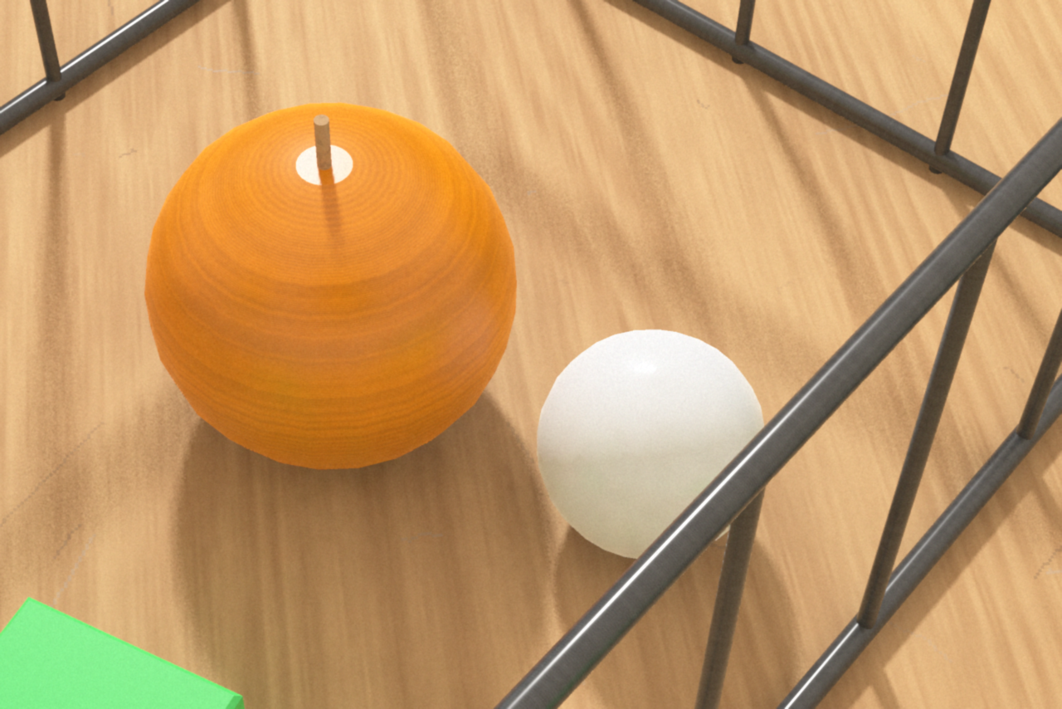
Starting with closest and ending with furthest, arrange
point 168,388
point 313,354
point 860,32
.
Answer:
point 313,354, point 168,388, point 860,32

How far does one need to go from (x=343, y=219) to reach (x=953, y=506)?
12.2 centimetres

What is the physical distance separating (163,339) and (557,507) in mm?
73

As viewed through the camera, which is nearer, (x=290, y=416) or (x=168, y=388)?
(x=290, y=416)

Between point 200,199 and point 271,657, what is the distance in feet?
0.26

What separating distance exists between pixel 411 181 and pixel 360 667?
83mm

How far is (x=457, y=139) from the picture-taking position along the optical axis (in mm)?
413

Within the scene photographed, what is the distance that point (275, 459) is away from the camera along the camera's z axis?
339mm

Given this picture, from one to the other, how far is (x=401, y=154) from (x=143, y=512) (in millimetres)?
82

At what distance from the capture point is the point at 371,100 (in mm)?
420

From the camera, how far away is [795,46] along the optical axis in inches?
17.13

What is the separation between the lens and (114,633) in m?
0.33

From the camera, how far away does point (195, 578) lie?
34.1 cm

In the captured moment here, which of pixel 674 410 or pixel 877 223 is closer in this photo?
pixel 674 410

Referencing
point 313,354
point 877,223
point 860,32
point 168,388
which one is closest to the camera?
point 313,354

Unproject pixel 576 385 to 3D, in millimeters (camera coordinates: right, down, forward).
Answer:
(8, 5, 327)

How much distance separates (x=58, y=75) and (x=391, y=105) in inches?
2.77

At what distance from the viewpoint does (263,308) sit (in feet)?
1.03

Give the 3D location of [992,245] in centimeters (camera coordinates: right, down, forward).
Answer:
(6.1, -1.4, 25.8)

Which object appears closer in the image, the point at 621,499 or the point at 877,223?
the point at 621,499

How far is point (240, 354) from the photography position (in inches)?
12.52

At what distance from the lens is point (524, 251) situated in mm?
393

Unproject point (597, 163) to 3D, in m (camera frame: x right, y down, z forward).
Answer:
(0.014, -0.040, 0.410)
